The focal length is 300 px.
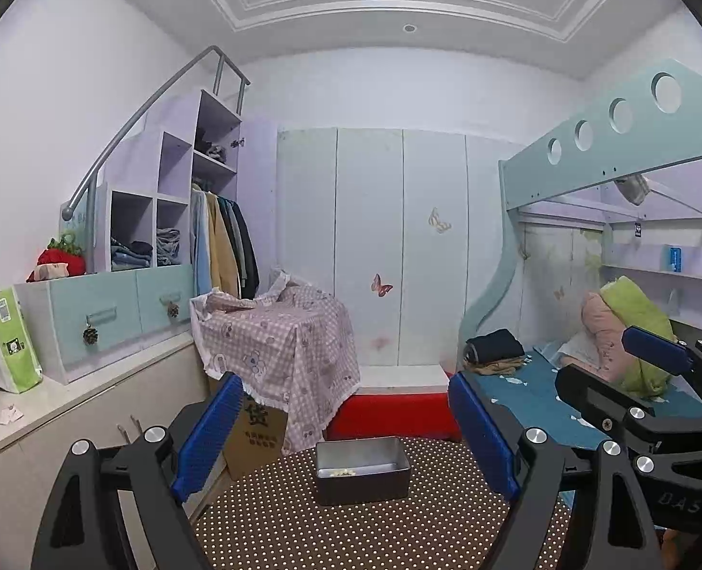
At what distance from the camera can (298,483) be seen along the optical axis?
0.418 metres

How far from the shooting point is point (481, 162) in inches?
63.99

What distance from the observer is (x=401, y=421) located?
145.4cm

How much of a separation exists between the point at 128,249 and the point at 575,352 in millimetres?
2131

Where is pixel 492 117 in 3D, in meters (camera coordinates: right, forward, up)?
(0.952, 1.599, 1.137)

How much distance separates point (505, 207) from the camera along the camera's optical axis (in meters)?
1.614

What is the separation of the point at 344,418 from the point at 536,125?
7.494 ft

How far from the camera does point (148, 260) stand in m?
0.933

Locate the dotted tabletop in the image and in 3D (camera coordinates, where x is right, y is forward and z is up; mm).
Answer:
(347, 540), at (-4, 292, -348)

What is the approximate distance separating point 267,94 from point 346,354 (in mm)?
1782

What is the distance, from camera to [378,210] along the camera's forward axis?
5.613ft

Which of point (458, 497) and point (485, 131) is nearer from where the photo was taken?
point (458, 497)

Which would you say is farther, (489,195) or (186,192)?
(489,195)

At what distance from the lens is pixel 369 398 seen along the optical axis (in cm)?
145.8

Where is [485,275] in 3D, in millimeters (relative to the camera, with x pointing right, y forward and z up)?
(830, 1695, 61)

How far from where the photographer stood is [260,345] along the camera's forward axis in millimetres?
1030

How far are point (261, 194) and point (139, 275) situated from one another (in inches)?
38.44

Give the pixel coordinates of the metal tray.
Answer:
(362, 469)
